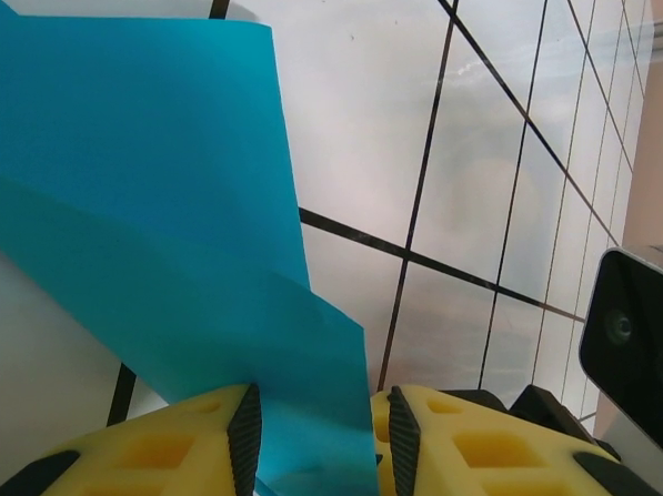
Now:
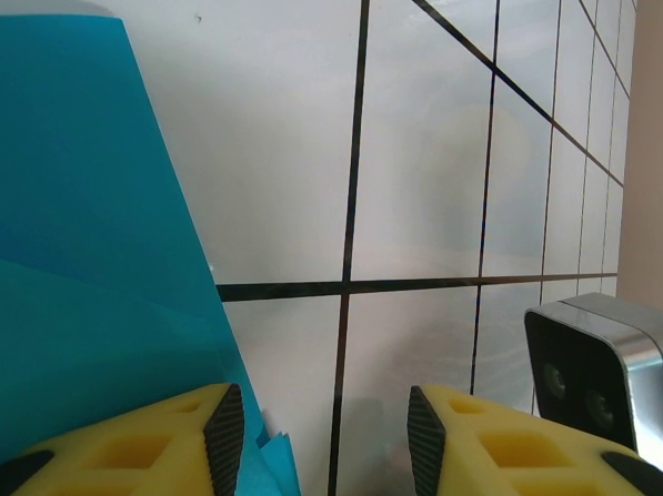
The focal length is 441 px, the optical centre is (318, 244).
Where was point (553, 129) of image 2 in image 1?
[566, 179]
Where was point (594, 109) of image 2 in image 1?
[601, 173]
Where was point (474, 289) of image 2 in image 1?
[492, 294]
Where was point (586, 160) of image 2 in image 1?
[591, 215]
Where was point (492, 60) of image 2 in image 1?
[526, 110]
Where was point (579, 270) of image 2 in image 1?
[575, 312]
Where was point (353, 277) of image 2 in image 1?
[412, 249]
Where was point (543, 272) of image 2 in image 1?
[546, 302]
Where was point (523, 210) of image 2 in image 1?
[536, 240]
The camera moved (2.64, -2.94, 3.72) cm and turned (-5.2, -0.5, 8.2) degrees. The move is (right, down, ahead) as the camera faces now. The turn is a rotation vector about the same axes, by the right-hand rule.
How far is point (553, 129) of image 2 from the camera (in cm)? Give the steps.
Match in image 1: (566, 179)
Lens distortion: small
With the camera's turn undone = (566, 179) rotated by (5.2, 0.5, -8.2) degrees = (561, 101)
Disparity in y = 101 - 129 = -28 px
Pixels from centre = 101 - 244 = -143 px
Depth = (focal length * move down - pixels from centre * move ahead) / disparity = (441 * (-2.94) - (-143) * 3.72) / (-28) = (-1296.54 - (-531.96)) / (-28) = -764.58 / (-28) = 27.3 cm
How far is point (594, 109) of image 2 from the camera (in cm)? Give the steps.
Match in image 1: (601, 173)
Lens distortion: small
With the camera's turn undone = (601, 173) rotated by (5.2, 0.5, -8.2) degrees = (597, 89)
Disparity in y = 89 - 109 = -20 px
Pixels from centre = 89 - 244 = -155 px
Depth = (focal length * move down - pixels from centre * move ahead) / disparity = (441 * (-2.94) - (-155) * 3.72) / (-20) = (-1296.54 - (-576.6)) / (-20) = -719.94 / (-20) = 36.0 cm
